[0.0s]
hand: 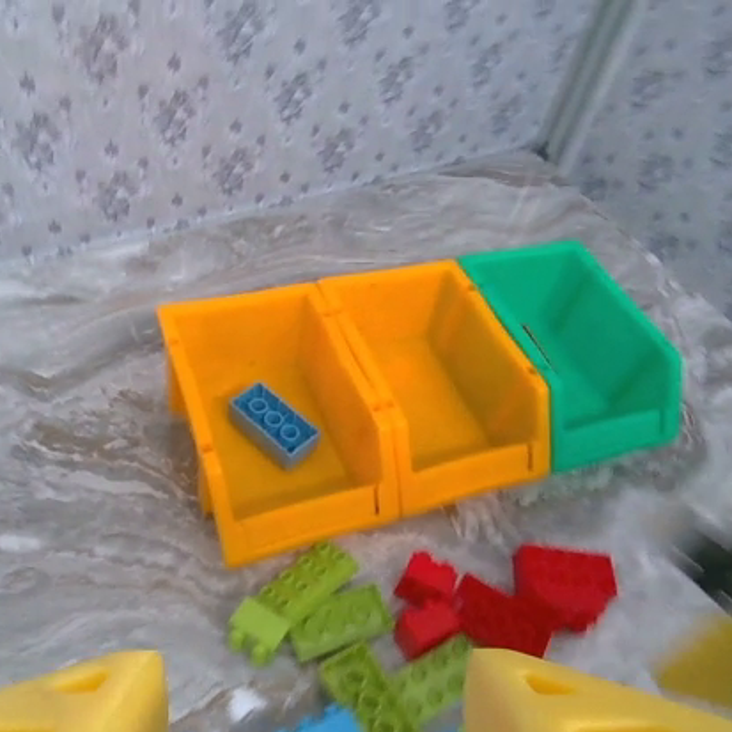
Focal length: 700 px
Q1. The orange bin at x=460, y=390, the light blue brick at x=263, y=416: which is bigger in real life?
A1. the orange bin

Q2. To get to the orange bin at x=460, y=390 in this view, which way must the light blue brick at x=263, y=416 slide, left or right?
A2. right

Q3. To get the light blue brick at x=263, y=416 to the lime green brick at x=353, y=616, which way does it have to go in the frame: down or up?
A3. down

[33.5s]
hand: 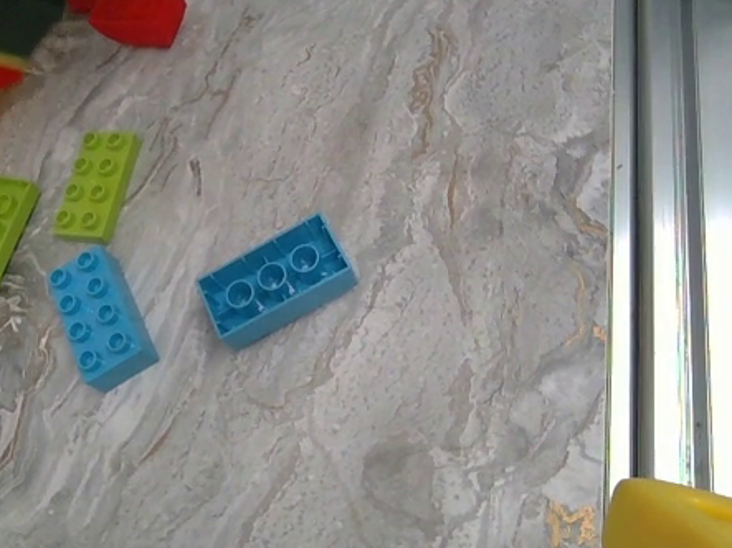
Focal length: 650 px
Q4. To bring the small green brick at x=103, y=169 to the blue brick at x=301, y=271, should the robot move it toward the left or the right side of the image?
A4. right

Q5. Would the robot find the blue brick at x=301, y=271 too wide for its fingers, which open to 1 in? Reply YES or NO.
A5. YES

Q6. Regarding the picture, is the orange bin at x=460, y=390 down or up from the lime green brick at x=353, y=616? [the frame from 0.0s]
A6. up

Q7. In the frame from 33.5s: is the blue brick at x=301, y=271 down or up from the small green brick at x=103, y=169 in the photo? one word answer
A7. down

